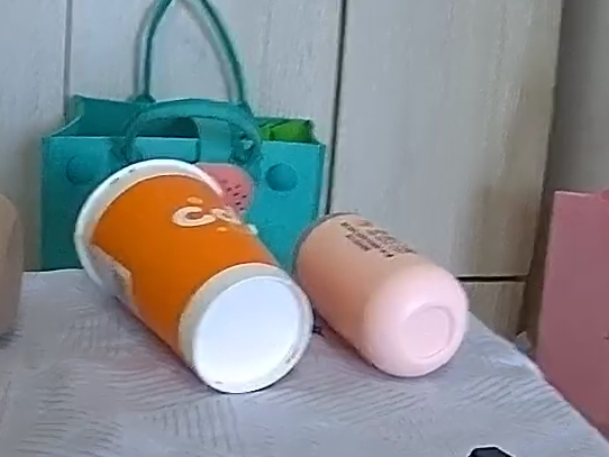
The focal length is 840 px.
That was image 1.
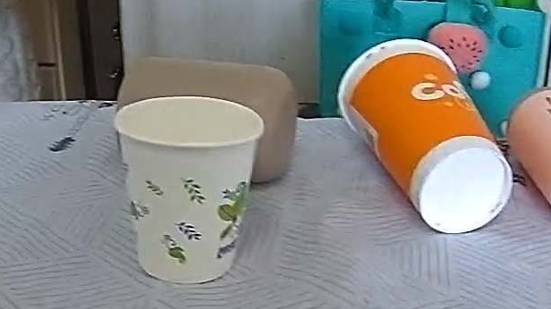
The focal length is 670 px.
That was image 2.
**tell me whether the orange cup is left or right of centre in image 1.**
left

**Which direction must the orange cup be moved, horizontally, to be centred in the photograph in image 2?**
left

